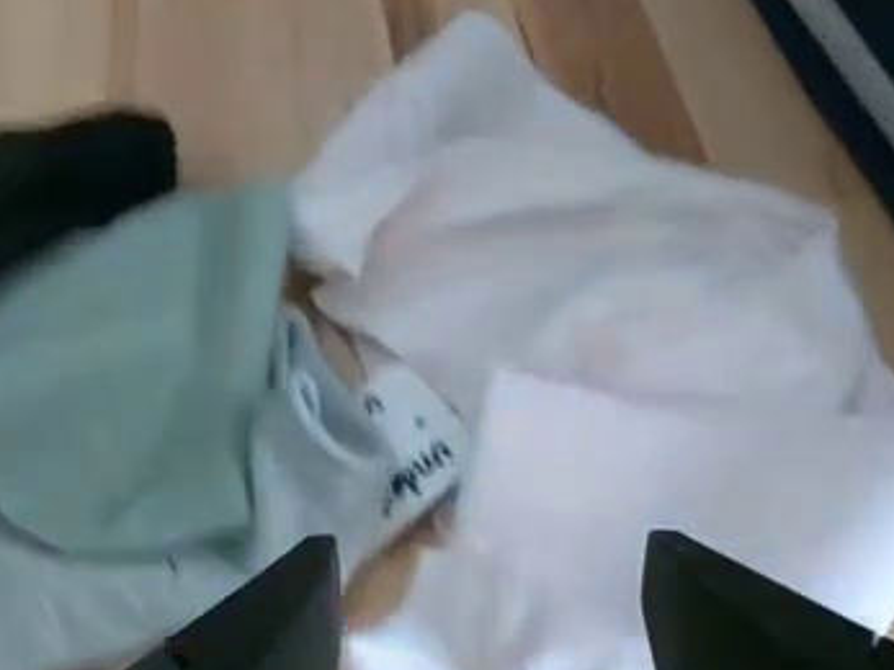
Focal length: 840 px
Question: What movement along the gripper's own three axes takes its tips to the white cloth at [668, 344]?
Answer: Right: 4.8 cm, up: 0.2 cm and forward: 10.2 cm.

Question: Give the depth of the grey-green cloth at [78, 447] relative to the camera.
Answer: 18.9 cm.

Question: Please report the left/right offset of the grey-green cloth at [78, 447] from the gripper.
Answer: Left: 9.0 cm.

